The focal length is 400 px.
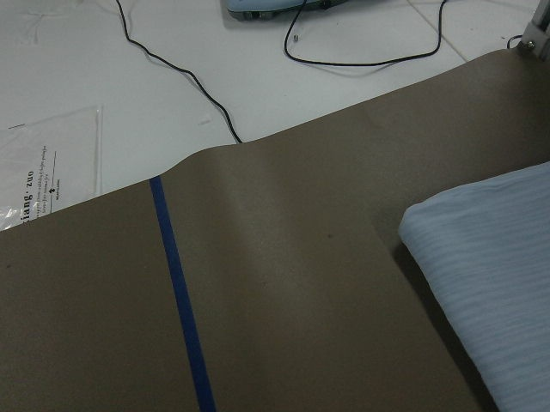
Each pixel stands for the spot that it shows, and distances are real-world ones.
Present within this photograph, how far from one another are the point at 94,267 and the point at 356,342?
0.684 ft

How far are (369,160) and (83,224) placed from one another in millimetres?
249

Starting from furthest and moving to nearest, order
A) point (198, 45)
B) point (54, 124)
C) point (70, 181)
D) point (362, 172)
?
point (198, 45) → point (54, 124) → point (70, 181) → point (362, 172)

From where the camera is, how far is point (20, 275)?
0.32 m

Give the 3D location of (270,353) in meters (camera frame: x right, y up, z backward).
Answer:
(-0.003, -0.097, -0.267)

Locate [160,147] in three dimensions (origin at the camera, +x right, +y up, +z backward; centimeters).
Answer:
(-14.9, 7.9, -51.8)

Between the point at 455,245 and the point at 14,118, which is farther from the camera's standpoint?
the point at 14,118

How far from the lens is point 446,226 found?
292mm

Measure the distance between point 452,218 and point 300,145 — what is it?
139 millimetres

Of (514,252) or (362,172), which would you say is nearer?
(514,252)

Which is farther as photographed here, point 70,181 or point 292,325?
point 70,181

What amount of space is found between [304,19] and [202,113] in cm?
23.1

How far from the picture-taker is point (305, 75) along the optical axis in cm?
55.4

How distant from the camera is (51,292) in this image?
1.022ft

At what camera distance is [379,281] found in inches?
11.15

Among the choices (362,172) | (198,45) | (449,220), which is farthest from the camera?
(198,45)

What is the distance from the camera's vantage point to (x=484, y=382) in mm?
242

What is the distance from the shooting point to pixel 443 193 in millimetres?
307

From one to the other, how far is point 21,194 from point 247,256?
1.184ft

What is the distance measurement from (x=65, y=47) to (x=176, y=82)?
232 millimetres

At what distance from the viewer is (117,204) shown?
0.35m

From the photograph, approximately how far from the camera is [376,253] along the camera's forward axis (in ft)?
0.97

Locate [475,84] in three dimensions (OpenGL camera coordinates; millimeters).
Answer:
(182, 113, -364)
